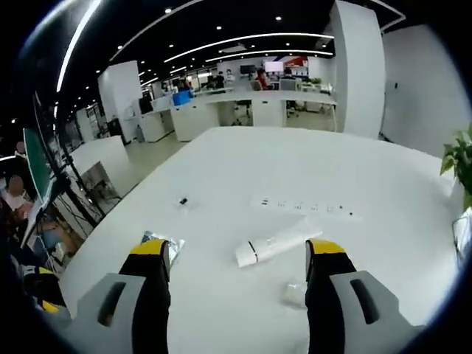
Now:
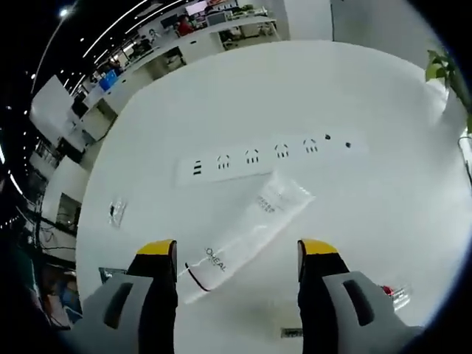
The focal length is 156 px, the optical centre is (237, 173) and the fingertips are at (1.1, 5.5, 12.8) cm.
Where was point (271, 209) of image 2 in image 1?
[300, 231]
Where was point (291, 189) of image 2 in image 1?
[313, 226]
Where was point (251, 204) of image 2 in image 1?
[290, 227]
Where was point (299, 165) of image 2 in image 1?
[320, 216]
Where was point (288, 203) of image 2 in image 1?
[310, 232]
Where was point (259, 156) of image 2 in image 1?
[301, 206]
